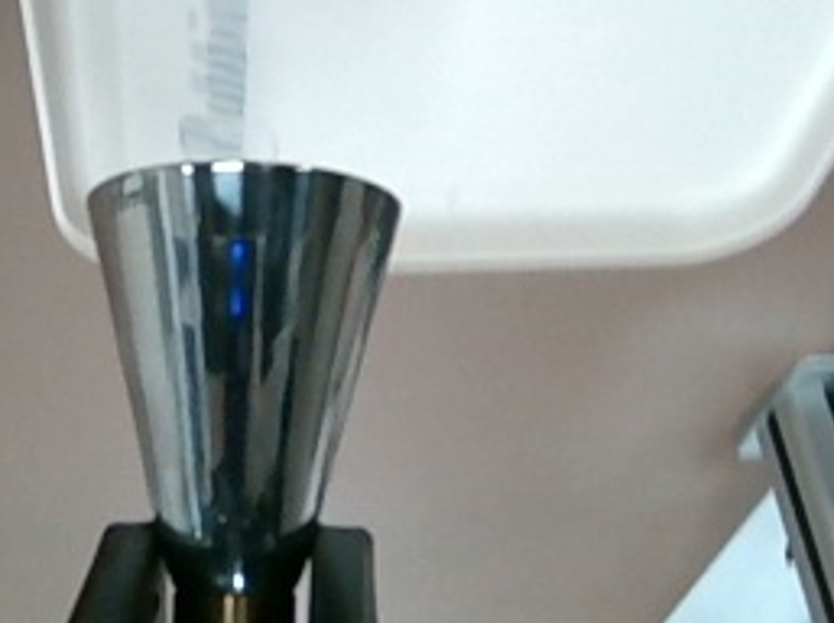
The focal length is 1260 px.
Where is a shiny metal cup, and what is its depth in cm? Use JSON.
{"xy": [241, 264], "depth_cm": 14.1}
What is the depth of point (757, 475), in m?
0.566
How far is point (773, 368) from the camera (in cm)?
48.4
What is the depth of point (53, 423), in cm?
48.4
